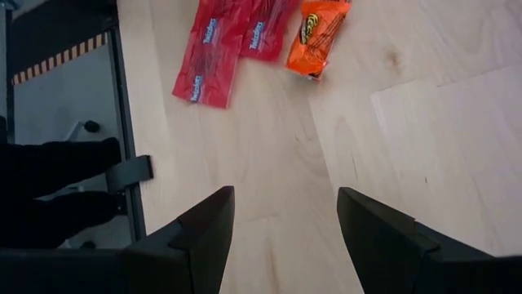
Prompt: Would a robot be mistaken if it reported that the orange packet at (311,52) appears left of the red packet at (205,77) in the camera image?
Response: yes

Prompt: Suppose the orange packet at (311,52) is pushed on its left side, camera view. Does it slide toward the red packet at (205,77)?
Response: no

